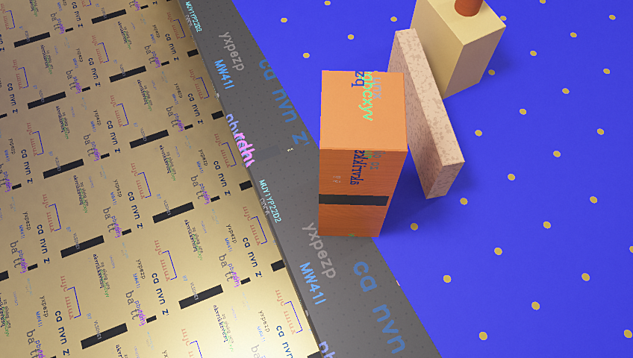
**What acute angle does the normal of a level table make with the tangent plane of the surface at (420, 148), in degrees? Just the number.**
0

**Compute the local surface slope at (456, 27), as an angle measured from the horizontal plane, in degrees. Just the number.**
1

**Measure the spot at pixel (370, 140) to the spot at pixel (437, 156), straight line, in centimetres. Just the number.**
11.7

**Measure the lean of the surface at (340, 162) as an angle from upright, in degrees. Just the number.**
0

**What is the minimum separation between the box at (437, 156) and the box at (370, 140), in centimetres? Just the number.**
3.6

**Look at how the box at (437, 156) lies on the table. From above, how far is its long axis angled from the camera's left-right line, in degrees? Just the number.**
78

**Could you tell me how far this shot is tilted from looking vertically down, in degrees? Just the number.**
25

